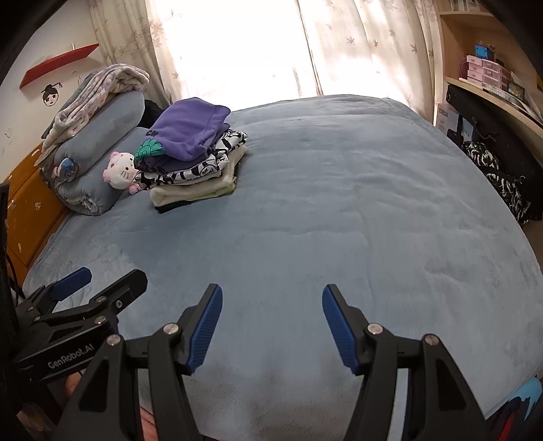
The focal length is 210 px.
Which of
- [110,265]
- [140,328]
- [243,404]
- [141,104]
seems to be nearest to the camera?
[243,404]

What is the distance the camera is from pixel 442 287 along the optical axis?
0.253 m

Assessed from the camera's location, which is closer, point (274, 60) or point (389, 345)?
point (389, 345)

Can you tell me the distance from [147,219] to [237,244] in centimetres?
36.1

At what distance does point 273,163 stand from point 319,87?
90.0cm

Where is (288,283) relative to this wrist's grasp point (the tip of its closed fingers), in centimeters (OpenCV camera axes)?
(2.5, 4.4, 20.2)

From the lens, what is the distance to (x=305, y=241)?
38.6 cm

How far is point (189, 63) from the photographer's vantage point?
0.984 metres

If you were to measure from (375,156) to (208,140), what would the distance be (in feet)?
1.600

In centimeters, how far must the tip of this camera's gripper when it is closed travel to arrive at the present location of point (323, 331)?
18.5

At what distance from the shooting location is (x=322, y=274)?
331mm

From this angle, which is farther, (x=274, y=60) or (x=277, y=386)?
(x=274, y=60)

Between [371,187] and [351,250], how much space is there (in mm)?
206

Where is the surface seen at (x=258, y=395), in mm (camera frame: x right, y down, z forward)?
(-19, 215, 217)

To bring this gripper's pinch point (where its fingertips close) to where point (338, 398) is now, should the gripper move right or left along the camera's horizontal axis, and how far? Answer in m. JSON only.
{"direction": "right", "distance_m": 0.083}

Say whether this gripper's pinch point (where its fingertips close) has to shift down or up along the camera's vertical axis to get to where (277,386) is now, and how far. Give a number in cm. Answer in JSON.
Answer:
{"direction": "down", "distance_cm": 16.6}

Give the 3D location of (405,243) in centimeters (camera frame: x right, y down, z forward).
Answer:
(24.7, 1.8, 33.0)

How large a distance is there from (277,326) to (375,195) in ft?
1.163

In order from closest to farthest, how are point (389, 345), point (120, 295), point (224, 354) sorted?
1. point (389, 345)
2. point (120, 295)
3. point (224, 354)

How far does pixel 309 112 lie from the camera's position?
35.28 inches

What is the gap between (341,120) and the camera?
76.2 centimetres

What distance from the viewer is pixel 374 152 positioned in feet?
1.864

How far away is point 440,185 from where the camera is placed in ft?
1.365

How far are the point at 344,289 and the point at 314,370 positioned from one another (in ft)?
0.436

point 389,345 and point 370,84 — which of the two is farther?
point 370,84

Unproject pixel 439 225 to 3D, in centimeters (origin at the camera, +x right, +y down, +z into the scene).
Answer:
(35.9, -1.8, 34.1)

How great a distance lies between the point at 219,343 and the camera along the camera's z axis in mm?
276
